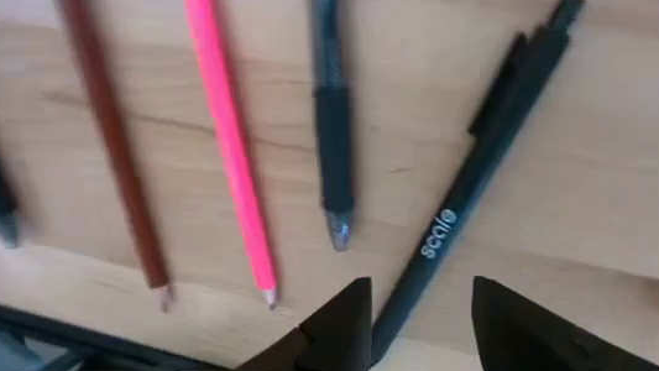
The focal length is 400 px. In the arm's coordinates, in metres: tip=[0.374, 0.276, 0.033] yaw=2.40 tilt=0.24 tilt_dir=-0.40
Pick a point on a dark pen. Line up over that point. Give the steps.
Dark pen: pixel (333, 95)
Going straight down, the gripper lands at: (431, 254)
Error right in the picture ≈ -0.031 m
Error up in the picture ≈ 0.047 m
Picture right, in the arm's axes = (cos(yaw), sin(yaw)) = (cos(2.40), sin(2.40)) = (-0.737, 0.675)
Picture up, in the arm's axes = (-sin(yaw), cos(yaw)) = (-0.675, -0.737)
Move = error right × picture right + error up × picture up = -0.031 × (-0.737, 0.675) + 0.047 × (-0.675, -0.737) = (-0.009, -0.056) m
Goal = tip + move = (0.374, 0.276) + (-0.009, -0.056) = (0.365, 0.220) m
Length of the move = √((-0.009)² + (-0.056)²) = 0.057 m
Lined up to begin with (within 0.02 m)? 0.057 ≥ 0.02, so no
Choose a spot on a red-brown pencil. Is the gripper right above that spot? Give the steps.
Red-brown pencil: pixel (102, 81)
Going straight down, the gripper lands at: (431, 254)
Error right in the picture ≈ -0.116 m
Error up in the picture ≈ 0.050 m
Picture right, in the arm's axes = (cos(yaw), sin(yaw)) = (cos(2.40), sin(2.40)) = (-0.737, 0.675)
Picture up, in the arm's axes = (-sin(yaw), cos(yaw)) = (-0.675, -0.737)
Move = error right × picture right + error up × picture up = -0.116 × (-0.737, 0.675) + 0.050 × (-0.675, -0.737) = (0.052, -0.115) m
Goal = tip + move = (0.374, 0.276) + (0.052, -0.115) = (0.426, 0.161) m
Length of the move = √(0.052² + (-0.115)²) = 0.126 m
Lined up (within 0.02 m)? 0.126 ≥ 0.02, so no
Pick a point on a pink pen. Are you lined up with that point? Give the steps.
Pink pen: pixel (205, 31)
Going straight down, the gripper lands at: (431, 254)
Error right in the picture ≈ -0.071 m
Error up in the picture ≈ 0.064 m
Picture right, in the arm's axes = (cos(yaw), sin(yaw)) = (cos(2.40), sin(2.40)) = (-0.737, 0.675)
Picture up, in the arm's axes = (-sin(yaw), cos(yaw)) = (-0.675, -0.737)
Move = error right × picture right + error up × picture up = -0.071 × (-0.737, 0.675) + 0.064 × (-0.675, -0.737) = (0.009, -0.095) m
Goal = tip + move = (0.374, 0.276) + (0.009, -0.095) = (0.383, 0.181) m
Length of the move = √(0.009² + (-0.095)²) = 0.095 m
Lined up (within 0.02 m)? 0.095 ≥ 0.02, so no
